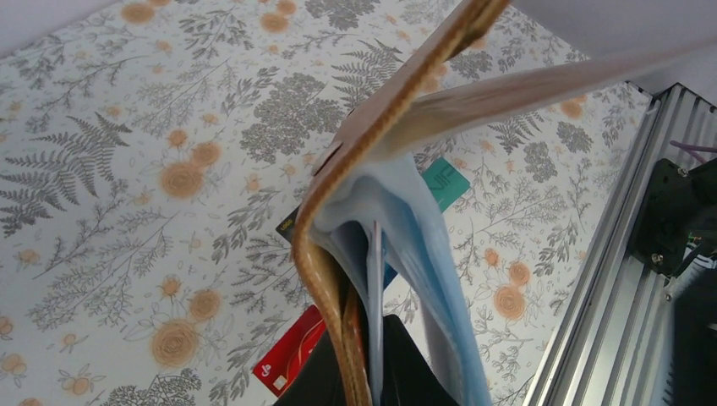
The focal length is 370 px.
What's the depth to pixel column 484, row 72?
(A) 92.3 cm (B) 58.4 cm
B
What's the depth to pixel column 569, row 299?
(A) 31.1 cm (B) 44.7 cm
B
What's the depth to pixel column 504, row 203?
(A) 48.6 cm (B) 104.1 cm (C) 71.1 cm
A
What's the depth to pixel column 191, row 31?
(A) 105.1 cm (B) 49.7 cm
B
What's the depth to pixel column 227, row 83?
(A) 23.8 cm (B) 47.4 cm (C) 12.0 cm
B
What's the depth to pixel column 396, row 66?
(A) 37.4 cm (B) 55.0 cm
B
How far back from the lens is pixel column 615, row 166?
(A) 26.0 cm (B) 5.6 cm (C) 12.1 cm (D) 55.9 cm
D
